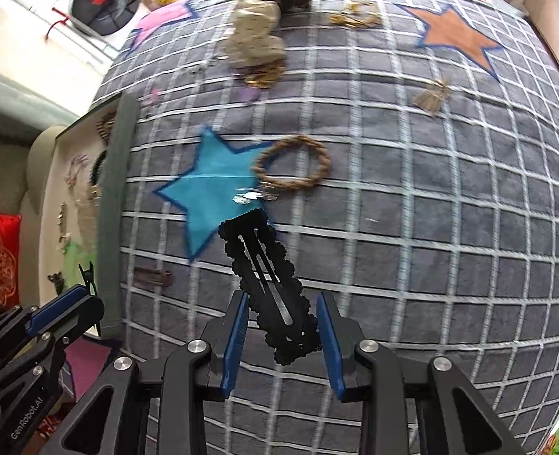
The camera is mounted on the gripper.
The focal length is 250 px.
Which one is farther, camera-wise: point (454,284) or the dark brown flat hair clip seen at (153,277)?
The dark brown flat hair clip seen at (153,277)
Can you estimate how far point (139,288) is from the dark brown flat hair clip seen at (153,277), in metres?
Around 0.025 m
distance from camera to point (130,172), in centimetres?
Around 25.2 cm
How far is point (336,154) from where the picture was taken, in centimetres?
Around 19.5 cm
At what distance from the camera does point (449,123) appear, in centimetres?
Around 17.3 cm
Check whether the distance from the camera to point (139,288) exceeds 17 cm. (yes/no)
Yes
